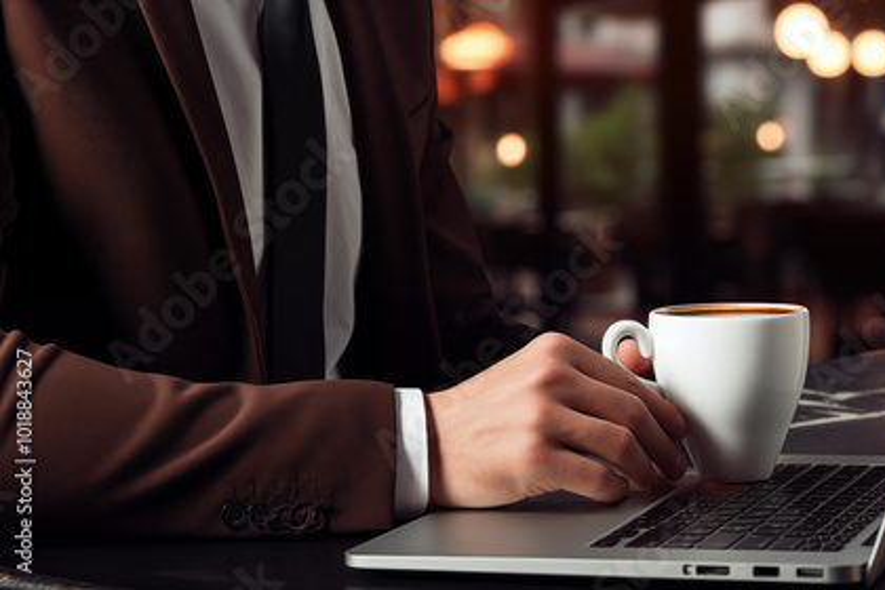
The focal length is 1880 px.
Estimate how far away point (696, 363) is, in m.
0.984
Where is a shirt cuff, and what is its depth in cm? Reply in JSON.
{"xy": [411, 456], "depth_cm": 96.7}
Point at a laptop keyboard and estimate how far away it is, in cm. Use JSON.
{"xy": [765, 513], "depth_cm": 91.2}
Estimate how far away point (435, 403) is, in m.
0.997
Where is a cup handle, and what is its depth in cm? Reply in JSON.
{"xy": [641, 344], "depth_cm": 101.8}
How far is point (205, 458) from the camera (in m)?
0.949
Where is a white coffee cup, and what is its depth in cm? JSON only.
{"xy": [725, 378], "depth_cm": 98.2}
